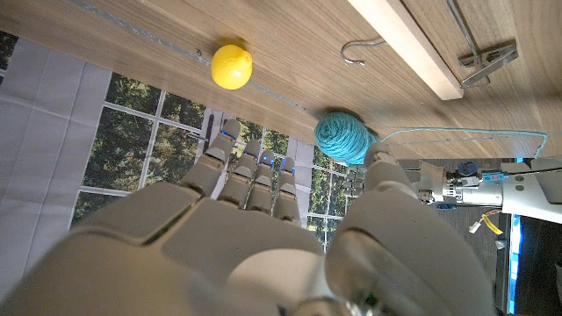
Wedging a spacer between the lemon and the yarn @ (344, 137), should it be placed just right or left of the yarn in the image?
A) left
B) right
A) left
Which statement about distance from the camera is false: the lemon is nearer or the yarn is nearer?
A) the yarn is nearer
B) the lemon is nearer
A) the yarn is nearer
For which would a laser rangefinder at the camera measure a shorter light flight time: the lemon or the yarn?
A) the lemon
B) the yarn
A) the lemon
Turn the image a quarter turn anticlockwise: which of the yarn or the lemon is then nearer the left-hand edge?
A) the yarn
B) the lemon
B) the lemon
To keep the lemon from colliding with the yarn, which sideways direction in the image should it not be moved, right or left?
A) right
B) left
A) right
